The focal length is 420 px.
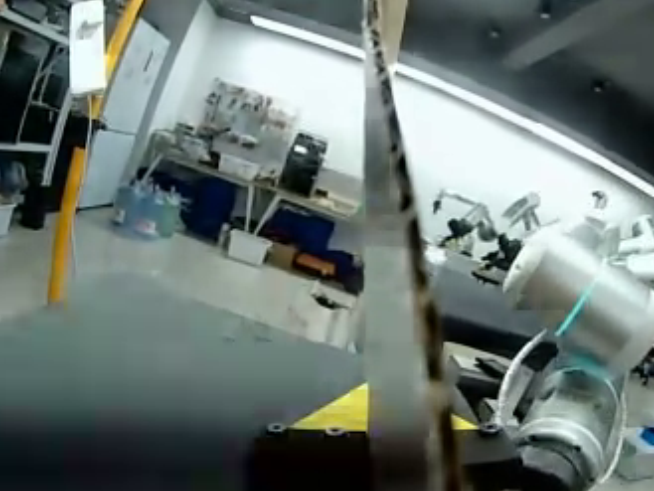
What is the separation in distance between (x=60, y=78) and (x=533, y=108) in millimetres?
5013

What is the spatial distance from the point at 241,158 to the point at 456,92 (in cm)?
260.7

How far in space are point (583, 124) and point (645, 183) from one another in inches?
52.66

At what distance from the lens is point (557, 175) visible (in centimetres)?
458.8

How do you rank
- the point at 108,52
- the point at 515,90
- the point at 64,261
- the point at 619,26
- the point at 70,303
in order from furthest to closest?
the point at 515,90 → the point at 619,26 → the point at 64,261 → the point at 108,52 → the point at 70,303

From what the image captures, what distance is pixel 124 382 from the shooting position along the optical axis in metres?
0.42

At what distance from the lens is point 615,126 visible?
4304 millimetres

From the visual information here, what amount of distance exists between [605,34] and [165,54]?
4.57 meters

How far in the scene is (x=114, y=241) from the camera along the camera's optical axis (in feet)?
10.46

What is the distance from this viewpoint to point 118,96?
11.615ft

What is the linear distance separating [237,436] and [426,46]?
478.2 cm

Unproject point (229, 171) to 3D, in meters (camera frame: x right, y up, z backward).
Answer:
(-1.055, 0.777, -4.380)

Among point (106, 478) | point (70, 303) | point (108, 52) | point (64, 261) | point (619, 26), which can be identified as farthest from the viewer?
point (619, 26)

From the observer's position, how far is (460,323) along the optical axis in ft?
4.33

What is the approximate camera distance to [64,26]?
2536 millimetres

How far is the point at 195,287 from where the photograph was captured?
114.84 inches

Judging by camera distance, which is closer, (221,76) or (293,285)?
(293,285)

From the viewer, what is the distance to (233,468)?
0.36m

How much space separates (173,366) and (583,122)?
17.613 feet

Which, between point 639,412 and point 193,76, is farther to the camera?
point 193,76

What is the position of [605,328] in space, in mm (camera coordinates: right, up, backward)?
(268, -85, -339)

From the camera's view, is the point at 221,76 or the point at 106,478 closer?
the point at 106,478

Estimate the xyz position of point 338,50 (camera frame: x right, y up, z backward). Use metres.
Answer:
(0.090, 2.301, -4.601)
